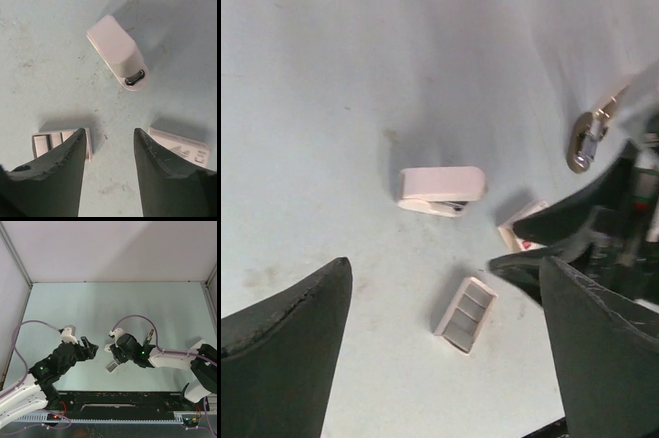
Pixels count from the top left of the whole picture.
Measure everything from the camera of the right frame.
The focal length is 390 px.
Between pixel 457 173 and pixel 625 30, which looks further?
pixel 625 30

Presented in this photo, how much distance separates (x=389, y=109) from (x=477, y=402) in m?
0.251

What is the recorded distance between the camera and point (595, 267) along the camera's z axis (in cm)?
20.7

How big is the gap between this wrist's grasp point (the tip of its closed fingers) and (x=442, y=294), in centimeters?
17.4

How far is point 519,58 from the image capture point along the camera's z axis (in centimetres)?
41.4

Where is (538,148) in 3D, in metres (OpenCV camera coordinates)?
(0.102, -0.073, 0.401)

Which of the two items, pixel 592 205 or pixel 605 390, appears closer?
pixel 605 390

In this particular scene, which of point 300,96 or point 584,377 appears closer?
point 584,377

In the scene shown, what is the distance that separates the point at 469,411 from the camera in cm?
30.8

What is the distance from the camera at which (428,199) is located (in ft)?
0.979

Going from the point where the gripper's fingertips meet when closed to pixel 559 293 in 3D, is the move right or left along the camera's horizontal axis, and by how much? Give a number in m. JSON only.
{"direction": "right", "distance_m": 0.035}

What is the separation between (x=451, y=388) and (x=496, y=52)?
32.1cm

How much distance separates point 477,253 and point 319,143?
6.16 inches

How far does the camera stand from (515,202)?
37.2 cm

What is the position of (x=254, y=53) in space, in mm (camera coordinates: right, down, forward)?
(-134, -120, 286)

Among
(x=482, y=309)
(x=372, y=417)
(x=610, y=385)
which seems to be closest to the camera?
(x=610, y=385)

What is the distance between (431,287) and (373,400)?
0.091 metres

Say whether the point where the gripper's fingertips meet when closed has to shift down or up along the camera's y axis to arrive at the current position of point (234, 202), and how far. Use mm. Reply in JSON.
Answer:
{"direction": "up", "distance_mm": 29}

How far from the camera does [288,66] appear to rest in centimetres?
29.6

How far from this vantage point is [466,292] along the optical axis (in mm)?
322

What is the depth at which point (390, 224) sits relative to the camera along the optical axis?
309mm

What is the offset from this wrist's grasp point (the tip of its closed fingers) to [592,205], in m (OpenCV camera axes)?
(0.097, -0.027, 0.102)

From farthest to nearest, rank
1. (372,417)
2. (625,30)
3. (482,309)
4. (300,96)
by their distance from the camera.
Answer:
(625,30) > (482,309) > (300,96) > (372,417)

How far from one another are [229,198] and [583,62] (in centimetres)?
41.1

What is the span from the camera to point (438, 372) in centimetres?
30.3

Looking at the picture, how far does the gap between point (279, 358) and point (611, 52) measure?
54.1 centimetres

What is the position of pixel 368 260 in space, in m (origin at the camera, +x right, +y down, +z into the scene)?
(-0.053, 0.031, 0.295)
